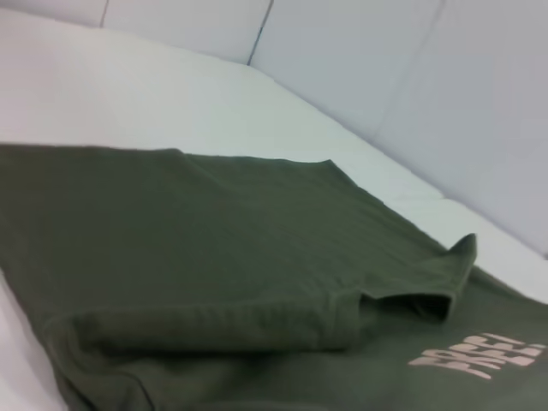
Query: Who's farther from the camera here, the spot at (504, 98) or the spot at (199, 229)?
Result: The spot at (504, 98) is the more distant one.
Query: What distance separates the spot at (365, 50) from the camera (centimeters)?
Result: Approximately 104.7 cm.
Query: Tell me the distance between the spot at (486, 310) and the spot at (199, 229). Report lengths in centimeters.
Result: My estimate is 28.4 cm.
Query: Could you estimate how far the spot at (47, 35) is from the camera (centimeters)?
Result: The spot at (47, 35) sits about 79.3 cm away.
